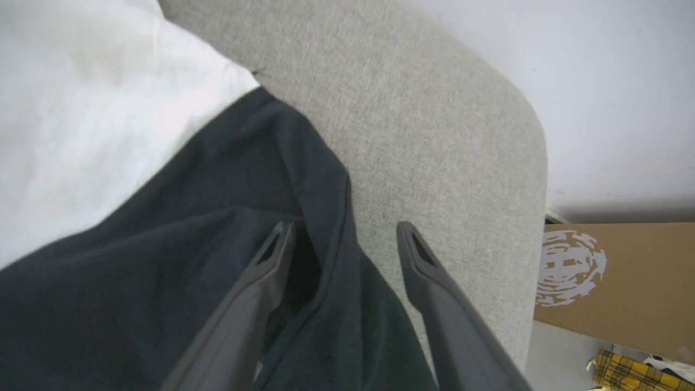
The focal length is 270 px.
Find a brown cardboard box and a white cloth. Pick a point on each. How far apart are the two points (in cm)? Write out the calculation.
Brown cardboard box: at (616, 278), depth ≈ 50.4 cm
White cloth: at (117, 84), depth ≈ 12.0 cm
Offset in the image plane ≈ 67.8 cm
Depth offset = 50.4 − 12.0 = 38.4 cm
Total distance = √(offset in the image plane² + depth offset²) = √(67.8² + 38.4²) = 77.9 cm
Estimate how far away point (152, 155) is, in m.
0.114
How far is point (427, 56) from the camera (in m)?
0.219
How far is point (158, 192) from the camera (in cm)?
11.1
